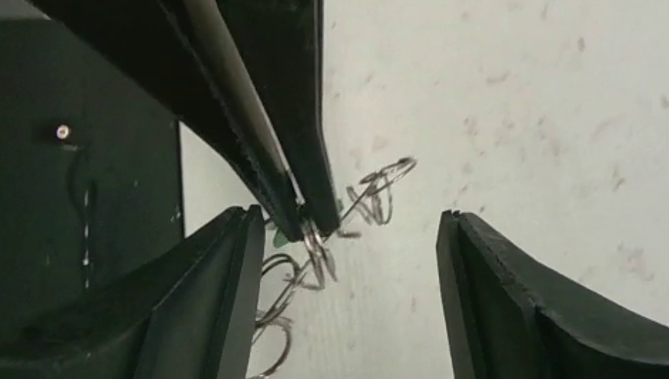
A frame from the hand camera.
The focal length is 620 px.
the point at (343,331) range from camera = 43.7 centimetres.
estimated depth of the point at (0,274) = 40.1 centimetres.
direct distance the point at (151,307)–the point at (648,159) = 52.3 centimetres.
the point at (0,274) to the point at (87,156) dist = 9.0 centimetres.
